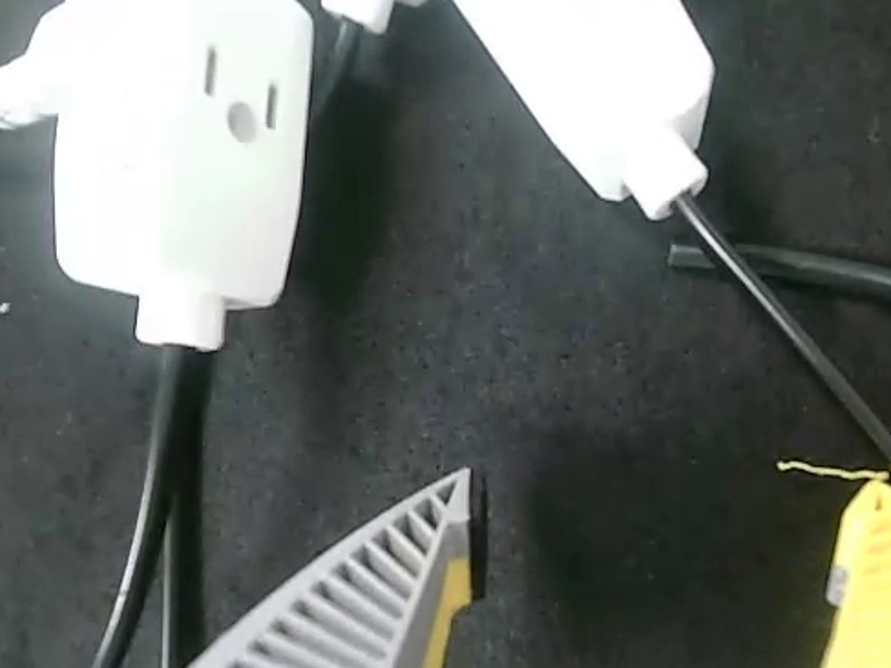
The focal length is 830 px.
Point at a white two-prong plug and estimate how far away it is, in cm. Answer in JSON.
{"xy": [170, 61], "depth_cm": 11.0}
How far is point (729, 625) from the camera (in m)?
0.126
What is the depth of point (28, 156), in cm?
15.6
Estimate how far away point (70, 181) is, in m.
0.111
